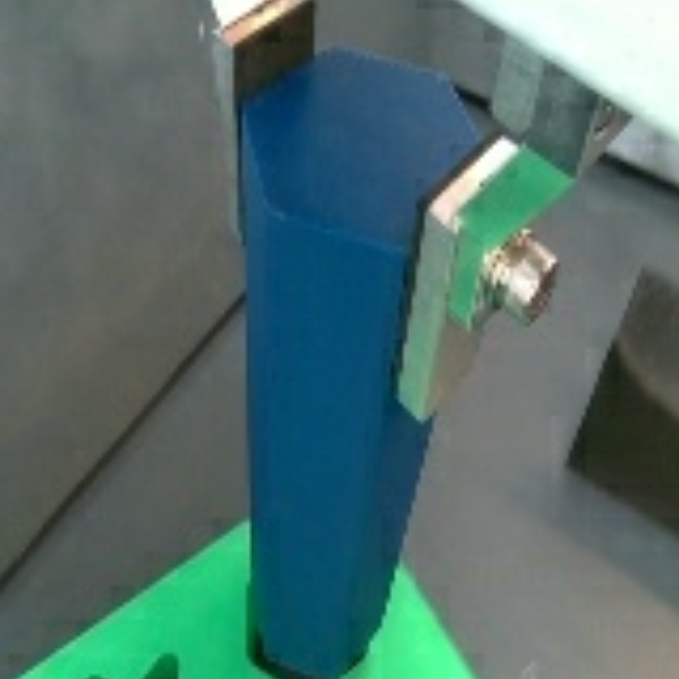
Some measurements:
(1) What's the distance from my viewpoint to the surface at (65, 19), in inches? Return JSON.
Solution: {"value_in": 14.6}
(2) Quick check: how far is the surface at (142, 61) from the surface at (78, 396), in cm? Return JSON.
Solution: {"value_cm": 15.6}
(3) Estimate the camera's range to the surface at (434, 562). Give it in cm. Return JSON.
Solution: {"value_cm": 33.8}
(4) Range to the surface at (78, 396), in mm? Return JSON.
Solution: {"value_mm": 353}
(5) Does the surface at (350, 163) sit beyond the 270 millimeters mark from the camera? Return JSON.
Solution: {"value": false}
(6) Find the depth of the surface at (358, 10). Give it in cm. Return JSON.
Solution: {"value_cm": 52.5}
